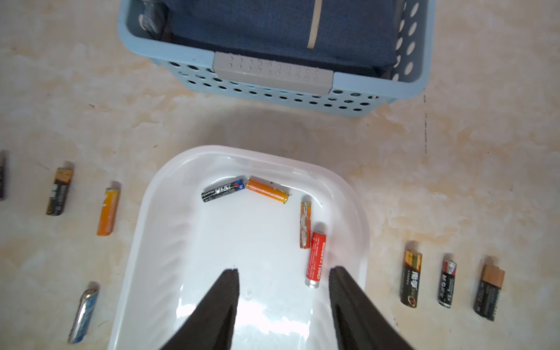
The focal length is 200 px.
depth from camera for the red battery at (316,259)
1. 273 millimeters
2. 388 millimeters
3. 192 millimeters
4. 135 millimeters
3
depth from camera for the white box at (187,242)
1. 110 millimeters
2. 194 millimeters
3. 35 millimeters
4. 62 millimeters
2
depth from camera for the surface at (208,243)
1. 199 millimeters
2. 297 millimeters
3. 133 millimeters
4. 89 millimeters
1
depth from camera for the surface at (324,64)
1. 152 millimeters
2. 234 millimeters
1
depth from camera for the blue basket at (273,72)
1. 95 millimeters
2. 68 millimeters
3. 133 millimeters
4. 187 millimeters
3
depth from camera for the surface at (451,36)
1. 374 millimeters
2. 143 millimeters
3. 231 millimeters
3
